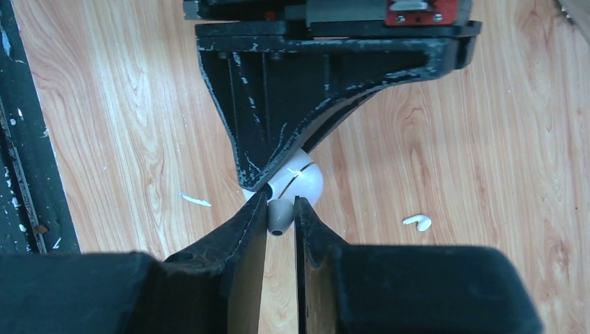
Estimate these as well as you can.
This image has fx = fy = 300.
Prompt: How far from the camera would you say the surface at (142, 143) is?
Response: Looks like 282 mm.

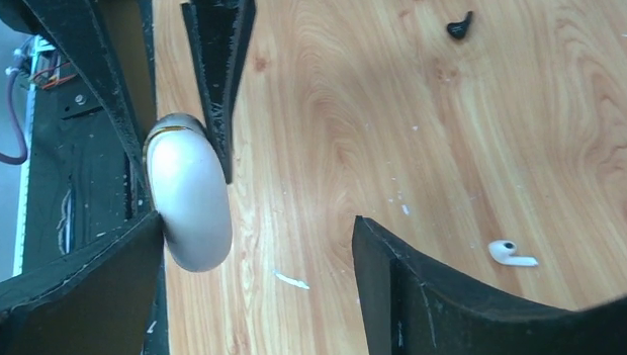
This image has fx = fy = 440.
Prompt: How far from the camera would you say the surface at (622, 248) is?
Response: Looks like 311 mm.

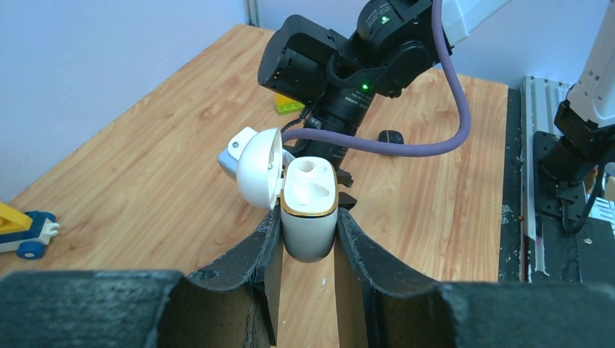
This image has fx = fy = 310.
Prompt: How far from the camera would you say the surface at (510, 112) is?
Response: Looks like 666 mm.

